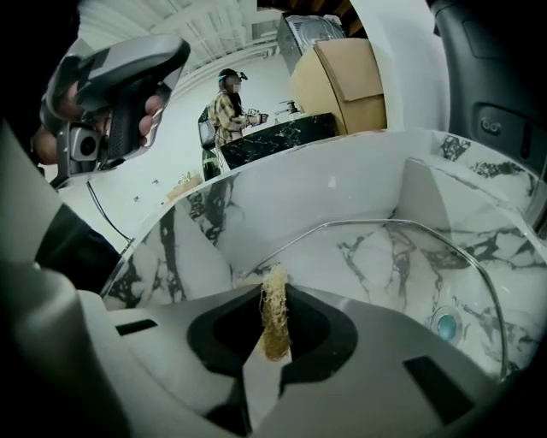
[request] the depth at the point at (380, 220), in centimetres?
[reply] 19.5 centimetres.
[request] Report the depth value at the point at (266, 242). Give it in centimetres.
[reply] 18.9 centimetres.
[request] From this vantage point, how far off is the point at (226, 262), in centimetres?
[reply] 20.1 centimetres.
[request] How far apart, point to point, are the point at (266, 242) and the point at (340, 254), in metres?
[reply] 0.124 metres.
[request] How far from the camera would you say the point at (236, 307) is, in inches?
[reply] 2.7 inches.
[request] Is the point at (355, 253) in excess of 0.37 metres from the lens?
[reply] No.
